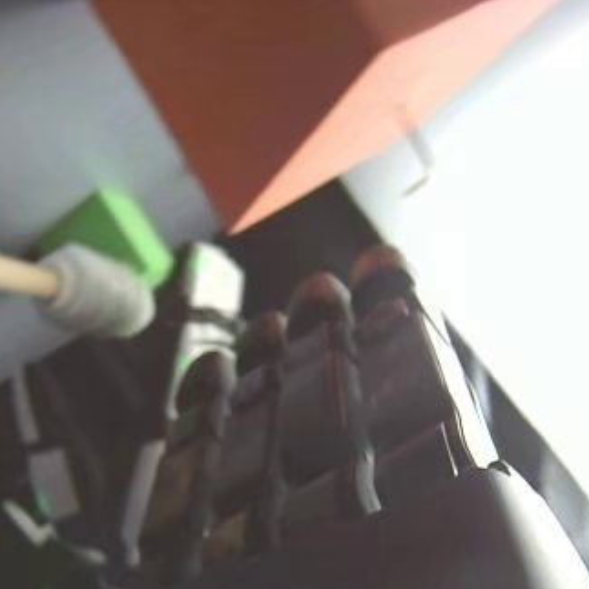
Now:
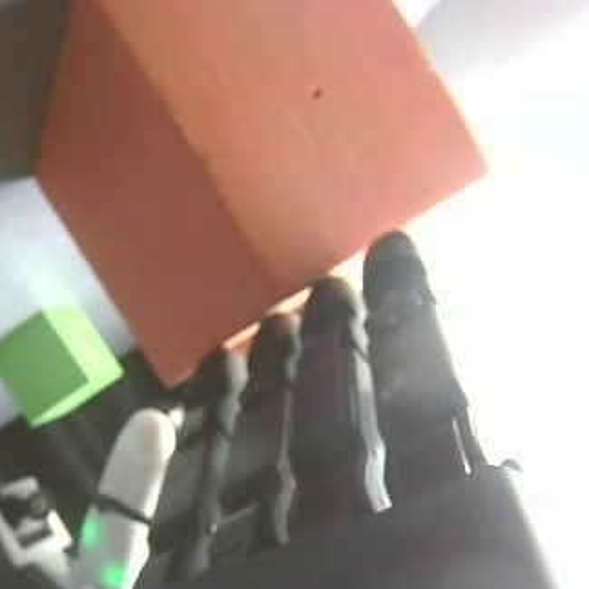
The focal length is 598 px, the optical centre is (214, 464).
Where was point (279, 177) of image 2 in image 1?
out of view
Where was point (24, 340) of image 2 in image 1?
[78, 228]
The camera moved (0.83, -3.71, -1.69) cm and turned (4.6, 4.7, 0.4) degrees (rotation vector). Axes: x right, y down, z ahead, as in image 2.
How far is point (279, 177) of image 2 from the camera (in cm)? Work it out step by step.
In image 1: out of view, so can't triangulate
Estimated depth ≈ 17.1 cm
